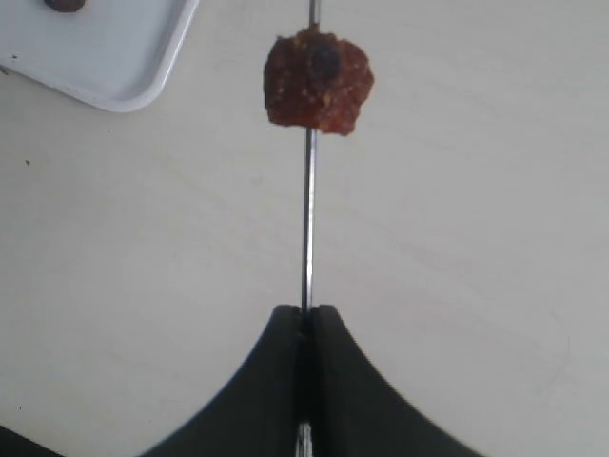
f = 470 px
the spot at 513,325 depth (millimetres) = 259
lens-to-spot at 332,435 distance (millimetres) = 66
measured distance the spot at 270,388 to the spot at 513,325 (millimetres) = 219
range the spot at 577,268 to the spot at 123,86 (millimetres) = 279
nearer to lens (the spot at 502,437 / the spot at 270,388) = spot at 270,388
range to the spot at 577,268 (millimetres) = 253
